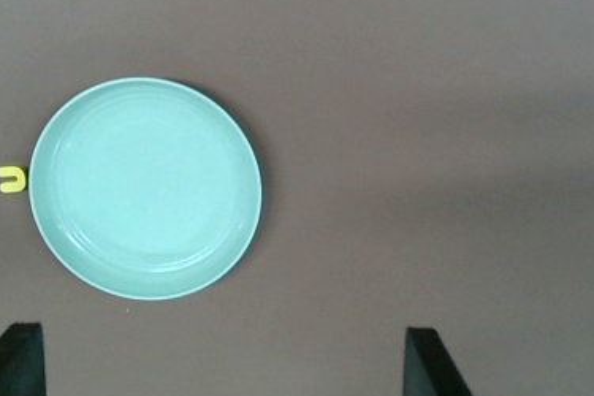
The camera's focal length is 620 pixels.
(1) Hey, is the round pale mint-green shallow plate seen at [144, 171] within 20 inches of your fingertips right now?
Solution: yes
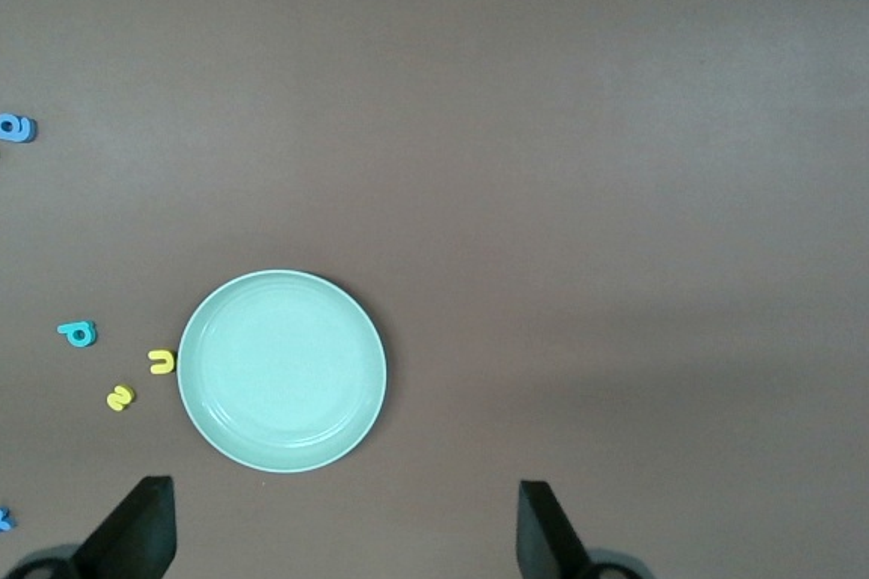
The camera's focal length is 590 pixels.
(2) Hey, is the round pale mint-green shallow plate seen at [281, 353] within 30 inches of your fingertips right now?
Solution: yes
